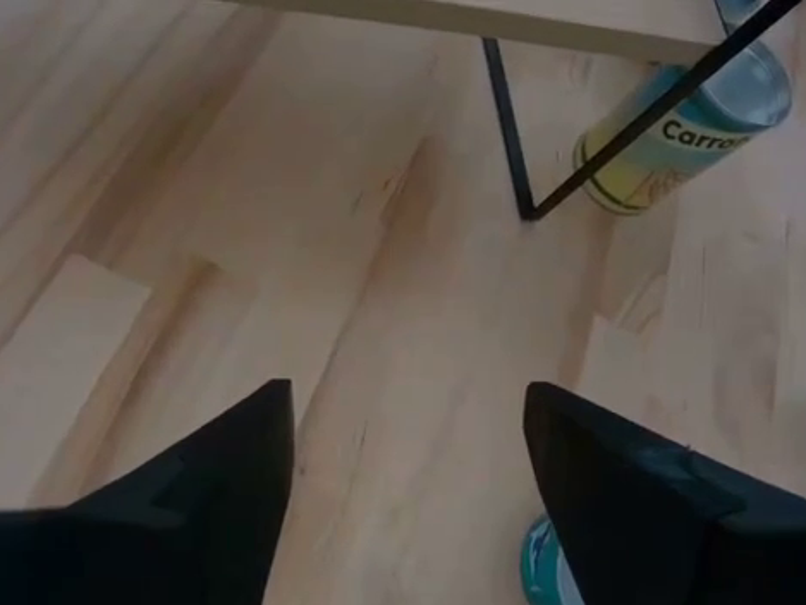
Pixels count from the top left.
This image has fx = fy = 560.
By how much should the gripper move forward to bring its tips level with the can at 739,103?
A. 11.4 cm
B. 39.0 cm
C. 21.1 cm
C
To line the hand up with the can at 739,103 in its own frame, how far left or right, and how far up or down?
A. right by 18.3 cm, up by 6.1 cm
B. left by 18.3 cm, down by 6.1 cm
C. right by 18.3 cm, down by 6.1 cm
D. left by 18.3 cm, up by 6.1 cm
A
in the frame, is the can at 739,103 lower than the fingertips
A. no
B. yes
A
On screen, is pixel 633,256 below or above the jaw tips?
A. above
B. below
A
